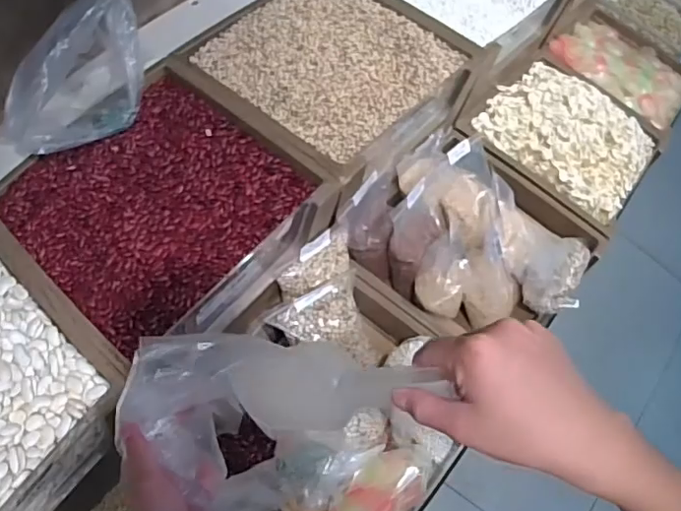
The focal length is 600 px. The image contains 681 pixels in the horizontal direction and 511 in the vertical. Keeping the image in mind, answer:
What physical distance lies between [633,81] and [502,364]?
3.785 feet

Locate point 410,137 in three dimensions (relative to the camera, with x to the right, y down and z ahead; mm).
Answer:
(103, -177, 891)

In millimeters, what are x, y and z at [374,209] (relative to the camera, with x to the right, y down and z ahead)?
(50, -69, 895)

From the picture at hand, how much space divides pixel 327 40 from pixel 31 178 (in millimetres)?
466

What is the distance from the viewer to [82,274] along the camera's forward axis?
64.5 cm

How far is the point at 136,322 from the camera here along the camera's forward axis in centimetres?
62.8

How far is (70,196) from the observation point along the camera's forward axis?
68.7 centimetres

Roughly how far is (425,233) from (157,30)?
0.55 m

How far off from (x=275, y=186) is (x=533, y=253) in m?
0.41

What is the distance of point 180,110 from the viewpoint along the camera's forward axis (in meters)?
0.78

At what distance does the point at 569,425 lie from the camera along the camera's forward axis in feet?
1.06

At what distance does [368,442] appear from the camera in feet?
2.46

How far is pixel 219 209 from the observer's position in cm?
72.7

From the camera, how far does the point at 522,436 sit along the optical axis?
325 millimetres

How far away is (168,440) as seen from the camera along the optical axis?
18.20 inches

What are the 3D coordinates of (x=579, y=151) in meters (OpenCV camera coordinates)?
(0.428, -0.195, 1.022)
